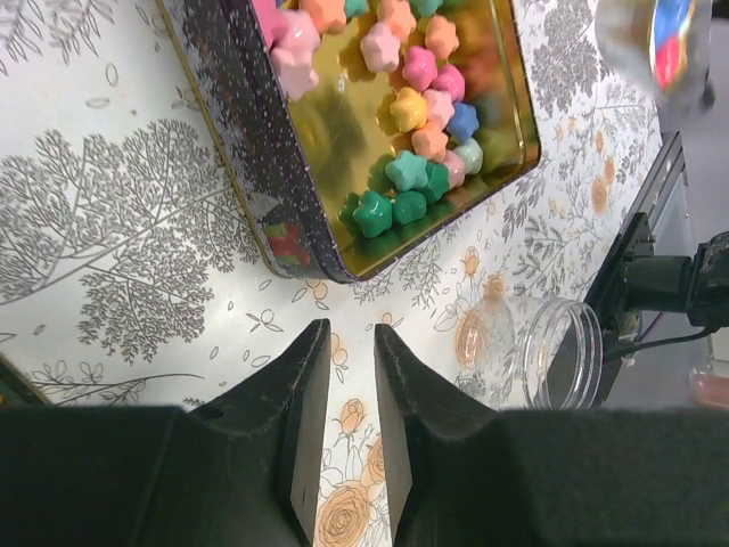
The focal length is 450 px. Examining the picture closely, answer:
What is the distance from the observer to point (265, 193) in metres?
0.180

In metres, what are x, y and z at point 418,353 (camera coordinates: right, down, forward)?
(0.040, 0.048, 0.282)

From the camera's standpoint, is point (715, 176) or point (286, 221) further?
point (715, 176)

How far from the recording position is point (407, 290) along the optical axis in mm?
273

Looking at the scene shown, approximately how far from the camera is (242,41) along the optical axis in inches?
5.72

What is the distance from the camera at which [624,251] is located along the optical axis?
502 millimetres

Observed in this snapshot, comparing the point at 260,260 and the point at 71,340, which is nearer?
the point at 71,340

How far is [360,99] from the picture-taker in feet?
0.781

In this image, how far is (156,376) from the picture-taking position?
0.177 metres

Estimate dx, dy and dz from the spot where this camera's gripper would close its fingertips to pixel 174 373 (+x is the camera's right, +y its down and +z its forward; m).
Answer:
(-0.073, 0.021, 0.033)

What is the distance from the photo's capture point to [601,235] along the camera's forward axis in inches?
18.66

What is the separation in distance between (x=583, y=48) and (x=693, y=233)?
1.529 feet

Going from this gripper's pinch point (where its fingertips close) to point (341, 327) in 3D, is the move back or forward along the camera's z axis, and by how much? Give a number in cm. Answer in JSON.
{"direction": "forward", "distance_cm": 9.0}

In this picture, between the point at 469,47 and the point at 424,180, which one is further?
the point at 469,47

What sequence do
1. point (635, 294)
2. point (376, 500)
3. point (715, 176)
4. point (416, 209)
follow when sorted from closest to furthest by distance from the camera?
point (416, 209) → point (376, 500) → point (635, 294) → point (715, 176)

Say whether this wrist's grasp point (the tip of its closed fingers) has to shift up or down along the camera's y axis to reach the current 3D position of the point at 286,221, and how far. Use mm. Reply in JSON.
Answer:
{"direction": "up", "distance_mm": 40}

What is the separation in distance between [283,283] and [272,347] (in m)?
0.031

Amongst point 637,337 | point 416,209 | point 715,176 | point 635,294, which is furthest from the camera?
point 715,176

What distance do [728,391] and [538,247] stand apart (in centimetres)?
63.6

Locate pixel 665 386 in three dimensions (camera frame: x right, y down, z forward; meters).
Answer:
(0.459, 0.162, 0.654)

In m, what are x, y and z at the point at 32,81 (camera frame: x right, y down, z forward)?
(-0.108, -0.066, 0.148)

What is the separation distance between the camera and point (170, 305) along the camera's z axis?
180 mm

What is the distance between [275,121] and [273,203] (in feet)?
0.118

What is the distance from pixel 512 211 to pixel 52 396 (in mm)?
316

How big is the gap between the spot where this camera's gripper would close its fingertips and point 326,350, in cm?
2.4

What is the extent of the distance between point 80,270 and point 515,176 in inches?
8.85

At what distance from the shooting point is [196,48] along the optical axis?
6.58 inches
